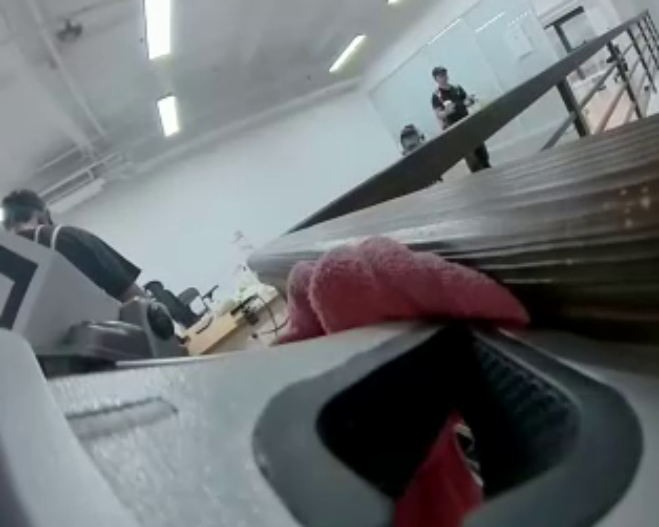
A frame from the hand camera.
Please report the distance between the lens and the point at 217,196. roughly 580.7 centimeters
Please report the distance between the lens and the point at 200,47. roughly 398.6 centimeters
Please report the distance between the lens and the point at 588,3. roughly 324.3 centimeters
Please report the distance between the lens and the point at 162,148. roughly 522.8 centimeters
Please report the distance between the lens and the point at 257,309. roughly 144.9 centimeters
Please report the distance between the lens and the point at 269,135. roughly 594.5 centimeters
